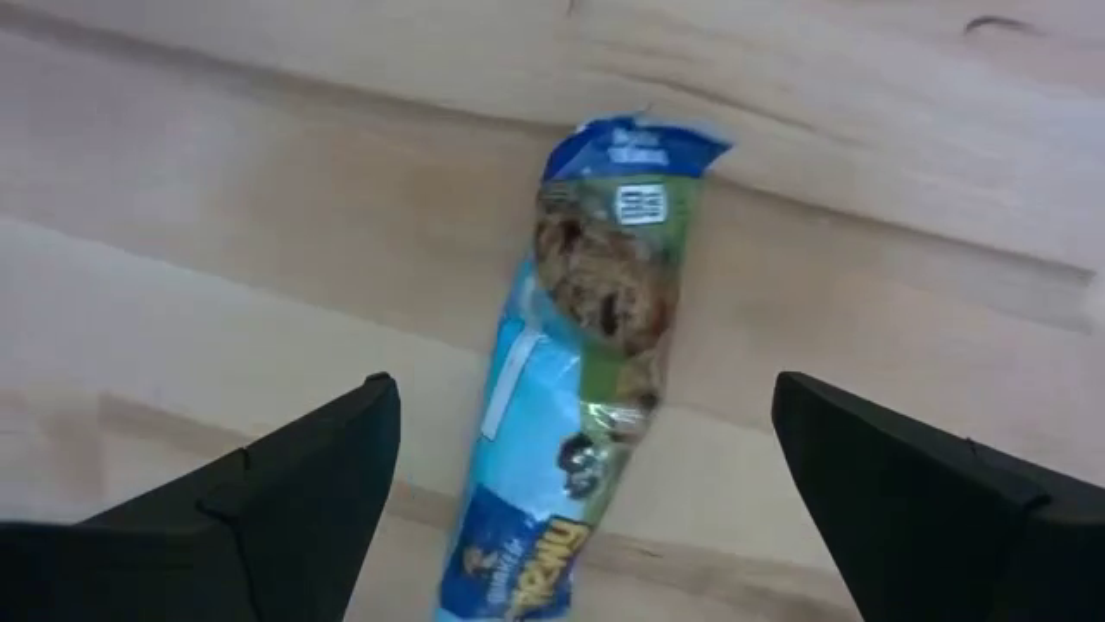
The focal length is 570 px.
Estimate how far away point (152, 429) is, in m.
0.16
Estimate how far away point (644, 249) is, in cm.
10.6
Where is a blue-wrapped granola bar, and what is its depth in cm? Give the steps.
Position in the image: (587, 374)
Edges: (491, 355), (659, 400)
Size in the image = √((659 − 491)² + (400 − 355)²) = 174 px
Real size ≈ 3.9 cm
Distance from the camera = focal length × real size ÷ size in the image = 570 × 3.9 ÷ 174 = 12.8 cm
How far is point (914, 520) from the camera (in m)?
0.07
